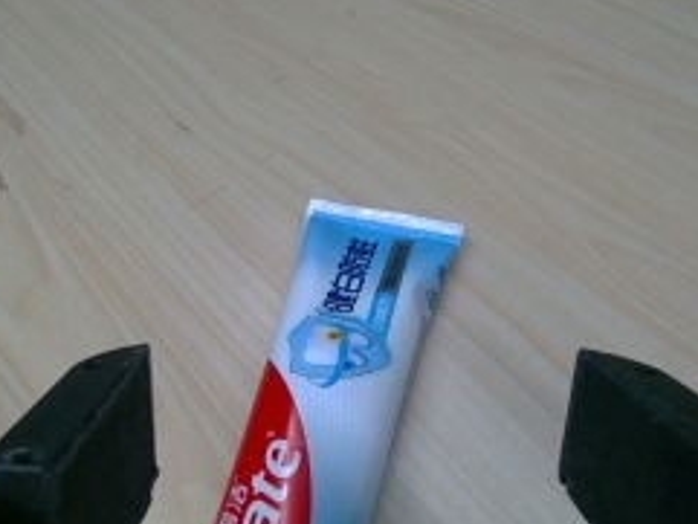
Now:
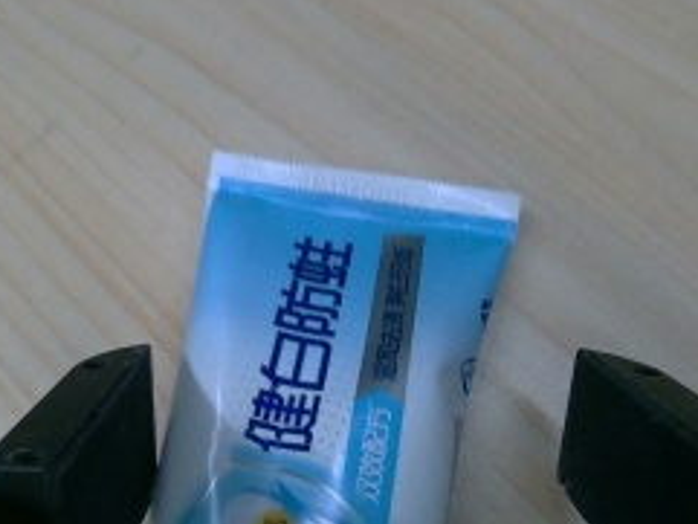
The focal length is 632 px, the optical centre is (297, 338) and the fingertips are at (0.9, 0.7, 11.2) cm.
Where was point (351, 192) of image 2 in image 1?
[379, 219]
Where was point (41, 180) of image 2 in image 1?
[214, 212]
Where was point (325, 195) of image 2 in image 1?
[366, 220]
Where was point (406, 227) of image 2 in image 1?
[405, 236]
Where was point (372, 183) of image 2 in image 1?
[389, 216]
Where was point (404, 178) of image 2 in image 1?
[405, 214]
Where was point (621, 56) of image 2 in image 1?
[525, 169]
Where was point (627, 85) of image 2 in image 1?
[526, 182]
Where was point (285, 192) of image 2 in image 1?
[346, 218]
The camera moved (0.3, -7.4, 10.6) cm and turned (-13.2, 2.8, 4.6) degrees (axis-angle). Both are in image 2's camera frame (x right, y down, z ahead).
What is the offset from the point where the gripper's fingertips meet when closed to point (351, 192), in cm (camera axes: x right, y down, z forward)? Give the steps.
Match in image 1: (379, 219)
Lens distortion: small
Corrected for the turn = (379, 219) rotated by (13.2, -2.8, -4.6) degrees = (336, 54)
Shift in y = 54 - 192 = -138 px
Pixels from centre = 54 - 338 = -284 px
Depth = (focal length × move down - pixels from centre × move ahead) / shift = (632 × (-7.4) - (-284) × 10.6) / (-138) = (-4676.8 - (-3010.4)) / (-138) = -1666.4 / (-138) = 12.1 cm
Right of the camera = (x - centre x) × depth / focal length = (351 - 297) × 12.1 / 632 = 1.0 cm
Down from the camera = (y - centre y) × depth / focal length = (192 - 338) × 12.1 / 632 = -2.8 cm
Offset = (right, down, depth) - fingertips = (1.0, -2.8, 12.1) - (0.9, 0.7, 11.2) = (0.1, -3.5, 0.9) cm
Between the fingers? no
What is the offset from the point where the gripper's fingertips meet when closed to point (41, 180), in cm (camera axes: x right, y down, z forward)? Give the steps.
Match in image 1: (214, 212)
Lens distortion: small
Corrected for the turn = (214, 212) rotated by (13.2, -2.8, -4.6) degrees = (158, 58)
Shift in y = 58 - 180 = -122 px
Pixels from centre = 58 - 338 = -280 px
Depth = (focal length × move down - pixels from centre × move ahead) / shift = (632 × (-7.4) - (-280) × 10.6) / (-122) = (-4676.8 - (-2968)) / (-122) = -1708.8 / (-122) = 14.0 cm
Right of the camera = (x - centre x) × depth / focal length = (41 - 297) × 14.0 / 632 = -5.7 cm
Down from the camera = (y - centre y) × depth / focal length = (180 - 338) × 14.0 / 632 = -3.5 cm
Offset = (right, down, depth) - fingertips = (-5.7, -3.5, 14.0) - (0.9, 0.7, 11.2) = (-6.6, -4.2, 2.8) cm
Between the fingers? no
